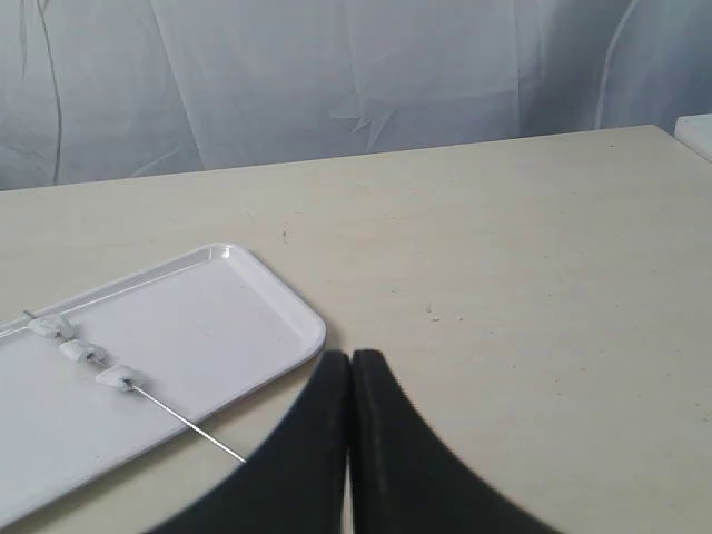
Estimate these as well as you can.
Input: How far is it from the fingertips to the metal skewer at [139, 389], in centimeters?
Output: Around 29.4 centimeters
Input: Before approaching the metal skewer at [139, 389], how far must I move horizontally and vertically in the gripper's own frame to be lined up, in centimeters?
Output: Left by 14.0 centimeters, down by 14.8 centimeters
